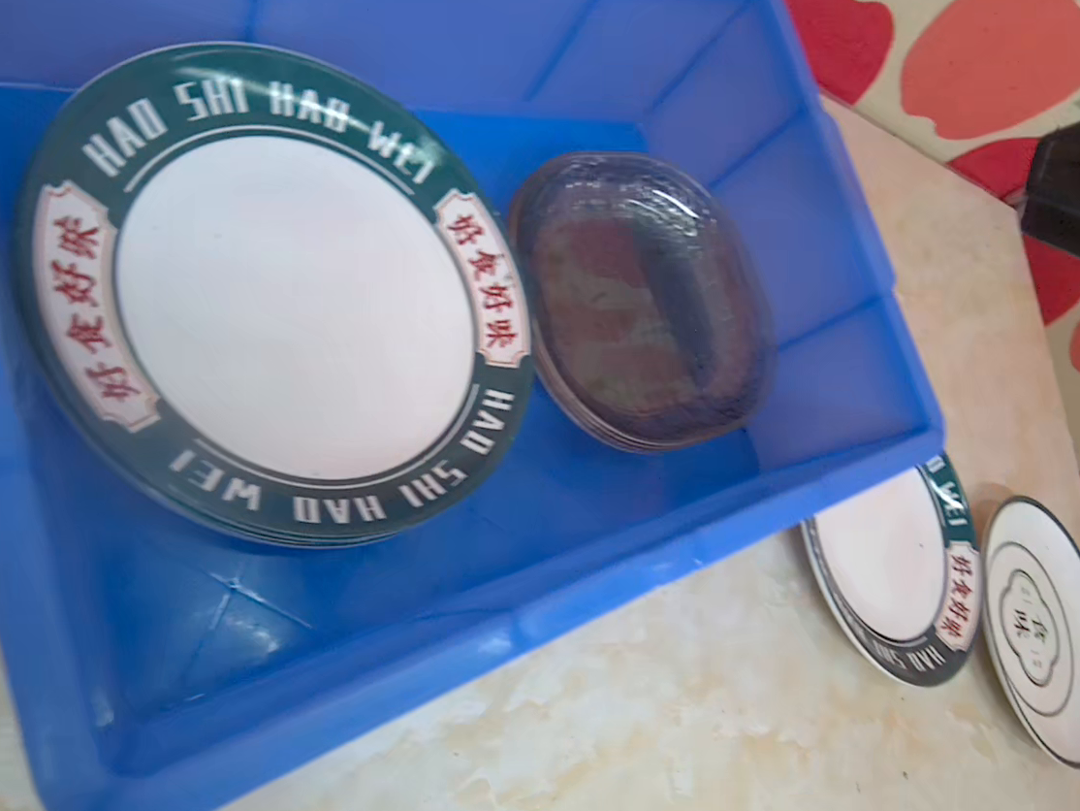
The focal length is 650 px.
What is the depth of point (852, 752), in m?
0.367
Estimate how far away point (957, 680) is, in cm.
43.1
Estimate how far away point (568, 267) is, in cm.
31.5
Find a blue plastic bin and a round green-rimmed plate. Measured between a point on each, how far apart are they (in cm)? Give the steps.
Blue plastic bin: at (202, 659), depth ≈ 21.9 cm
Round green-rimmed plate: at (272, 304), depth ≈ 23.5 cm
Gap across the image ≈ 11.7 cm
Depth gap = 23.5 - 21.9 = 1.6 cm
Straight-line distance = √(gap across the image² + depth gap²) = √(11.7² + 1.6²) = 11.8 cm
